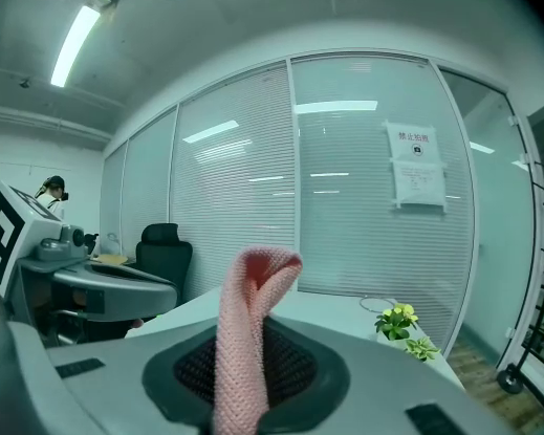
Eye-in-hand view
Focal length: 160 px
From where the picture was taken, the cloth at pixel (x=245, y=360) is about 6cm away.
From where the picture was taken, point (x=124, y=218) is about 141cm away.
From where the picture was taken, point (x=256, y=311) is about 8cm away.
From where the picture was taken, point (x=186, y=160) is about 112cm away.
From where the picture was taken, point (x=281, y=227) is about 88cm away.
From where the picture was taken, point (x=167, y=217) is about 114cm away.
